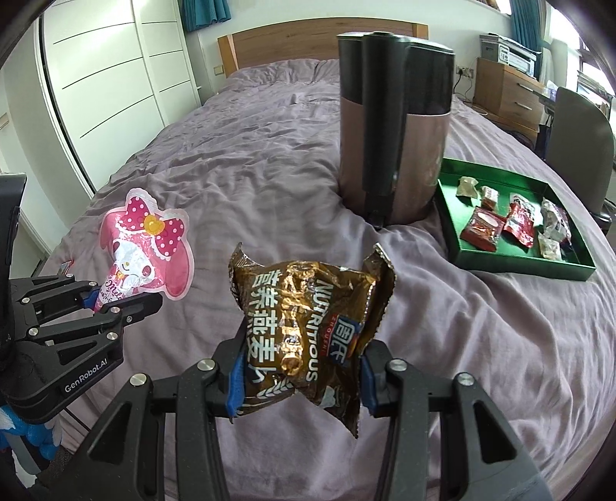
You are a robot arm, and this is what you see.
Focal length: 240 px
Is the point at (233, 153) farther from the camera than the point at (306, 73), or is it the other way around? Measured from the camera, the farther of the point at (233, 153) and the point at (306, 73) is the point at (306, 73).
I'm trying to figure out if the point at (340, 330) or the point at (256, 414) is closer to the camera. Which? Of the point at (340, 330) and the point at (256, 414), the lower depth value goes to the point at (340, 330).
How far back from the lens is the point at (310, 433)? In this image, the depth of the point at (310, 433) is roughly 14.8 cm.
depth of the point at (203, 208) The distance from the camera to the point at (203, 208) comes out to 34.1 cm.
Let me know the depth of the point at (369, 135). The z-distance from the camera to the point at (369, 135) is 16.3 cm.
need distance the point at (369, 135) to the point at (340, 330) The actual distance between the point at (369, 135) and the point at (340, 330) is close to 14.9 cm.
